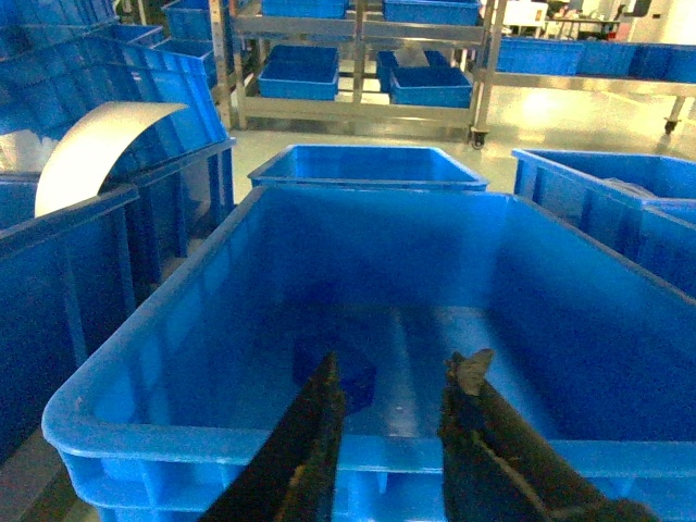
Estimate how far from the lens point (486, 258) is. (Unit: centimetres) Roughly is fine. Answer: 56 cm
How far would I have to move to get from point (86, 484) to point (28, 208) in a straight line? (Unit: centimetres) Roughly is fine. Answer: 47 cm
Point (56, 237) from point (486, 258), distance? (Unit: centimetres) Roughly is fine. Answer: 46 cm
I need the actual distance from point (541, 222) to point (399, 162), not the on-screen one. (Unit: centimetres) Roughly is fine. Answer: 54 cm
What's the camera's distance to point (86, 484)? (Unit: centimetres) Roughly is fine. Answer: 15 cm
